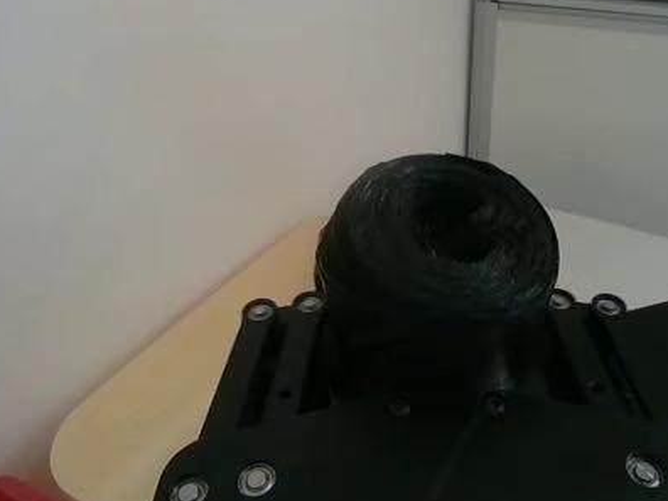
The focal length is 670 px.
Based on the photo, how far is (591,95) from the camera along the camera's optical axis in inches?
30.65

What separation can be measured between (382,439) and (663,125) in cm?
76.2

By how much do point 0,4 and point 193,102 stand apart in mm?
151

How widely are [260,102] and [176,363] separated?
213 millimetres

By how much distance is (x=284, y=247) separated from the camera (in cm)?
63.2

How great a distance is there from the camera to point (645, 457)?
11.2 centimetres

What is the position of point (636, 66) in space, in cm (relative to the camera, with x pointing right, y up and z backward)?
(35.7, 21.6, -73.4)

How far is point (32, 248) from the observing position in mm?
413

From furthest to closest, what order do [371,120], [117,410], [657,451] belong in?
[371,120], [117,410], [657,451]

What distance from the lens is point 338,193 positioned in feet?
2.255

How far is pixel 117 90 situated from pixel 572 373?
0.359 metres

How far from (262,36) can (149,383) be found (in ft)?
0.895

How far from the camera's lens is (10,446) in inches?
17.36

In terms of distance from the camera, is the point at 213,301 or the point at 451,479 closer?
the point at 451,479

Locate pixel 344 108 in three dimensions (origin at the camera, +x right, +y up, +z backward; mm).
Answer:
(11, 138, -639)

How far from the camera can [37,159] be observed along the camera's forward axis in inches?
15.55

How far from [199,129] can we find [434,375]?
1.285 ft

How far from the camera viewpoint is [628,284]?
0.683 m

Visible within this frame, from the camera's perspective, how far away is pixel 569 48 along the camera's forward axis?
0.763 m

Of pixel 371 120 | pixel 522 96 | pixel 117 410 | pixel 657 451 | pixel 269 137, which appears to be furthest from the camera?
pixel 522 96

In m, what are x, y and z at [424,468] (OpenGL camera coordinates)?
(0.016, -0.037, -0.117)

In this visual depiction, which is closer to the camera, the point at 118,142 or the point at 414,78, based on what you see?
the point at 118,142

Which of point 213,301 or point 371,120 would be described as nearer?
point 213,301
